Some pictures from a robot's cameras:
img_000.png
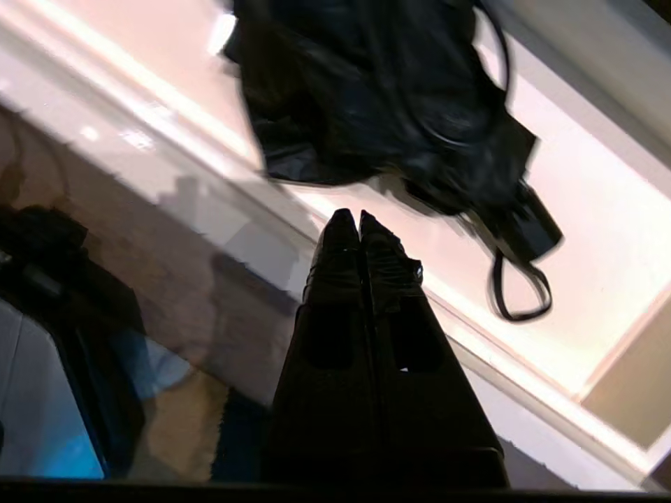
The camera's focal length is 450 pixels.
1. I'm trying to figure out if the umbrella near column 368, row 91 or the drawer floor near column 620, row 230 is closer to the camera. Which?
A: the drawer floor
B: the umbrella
B
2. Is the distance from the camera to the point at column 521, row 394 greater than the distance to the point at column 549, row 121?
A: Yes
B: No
B
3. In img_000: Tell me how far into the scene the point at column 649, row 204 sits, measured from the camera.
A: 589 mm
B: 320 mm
B
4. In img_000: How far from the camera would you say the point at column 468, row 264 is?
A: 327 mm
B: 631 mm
A
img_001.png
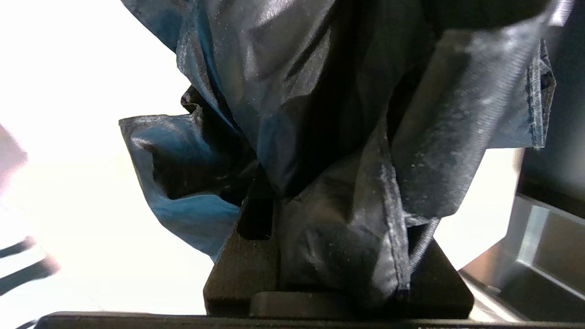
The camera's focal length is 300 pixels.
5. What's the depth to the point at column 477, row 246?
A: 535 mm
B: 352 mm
A
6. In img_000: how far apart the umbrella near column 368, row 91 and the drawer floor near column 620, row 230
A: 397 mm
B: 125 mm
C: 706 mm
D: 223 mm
D
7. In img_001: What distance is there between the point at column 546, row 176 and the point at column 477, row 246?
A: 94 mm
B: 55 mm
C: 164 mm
C
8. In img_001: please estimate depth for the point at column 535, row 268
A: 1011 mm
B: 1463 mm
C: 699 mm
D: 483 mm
C
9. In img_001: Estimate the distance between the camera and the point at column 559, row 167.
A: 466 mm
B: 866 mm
A
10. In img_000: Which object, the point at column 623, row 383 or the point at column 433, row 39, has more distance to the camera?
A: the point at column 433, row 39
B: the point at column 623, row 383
B
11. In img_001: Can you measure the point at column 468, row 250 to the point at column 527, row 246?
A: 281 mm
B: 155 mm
A
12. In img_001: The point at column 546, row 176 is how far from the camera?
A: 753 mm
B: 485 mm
B
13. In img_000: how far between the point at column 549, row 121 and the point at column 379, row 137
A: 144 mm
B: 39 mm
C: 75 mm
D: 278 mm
A
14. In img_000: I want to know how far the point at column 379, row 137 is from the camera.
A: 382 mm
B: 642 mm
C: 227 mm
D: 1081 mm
C
